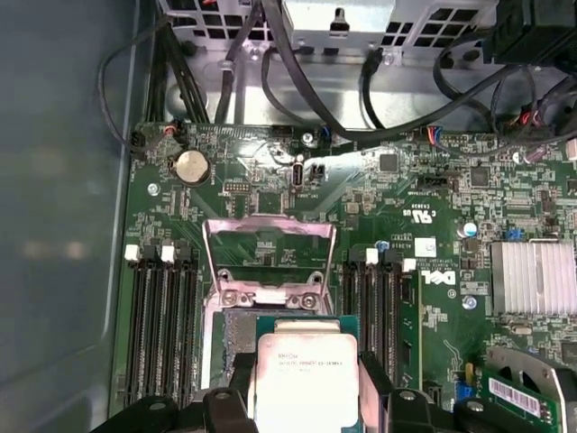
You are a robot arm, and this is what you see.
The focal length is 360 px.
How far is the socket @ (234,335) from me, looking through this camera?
The camera is 207 mm from the socket @ (234,335).
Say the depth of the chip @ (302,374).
Maybe 144 mm.
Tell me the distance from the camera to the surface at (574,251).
Maybe 217 mm.
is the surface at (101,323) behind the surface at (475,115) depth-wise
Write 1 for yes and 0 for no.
0
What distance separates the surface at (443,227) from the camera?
Somewhere near 221 mm.
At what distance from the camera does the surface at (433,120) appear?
About 219 mm.
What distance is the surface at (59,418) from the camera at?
Roughly 164 mm.
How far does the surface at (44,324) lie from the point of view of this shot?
151 mm.
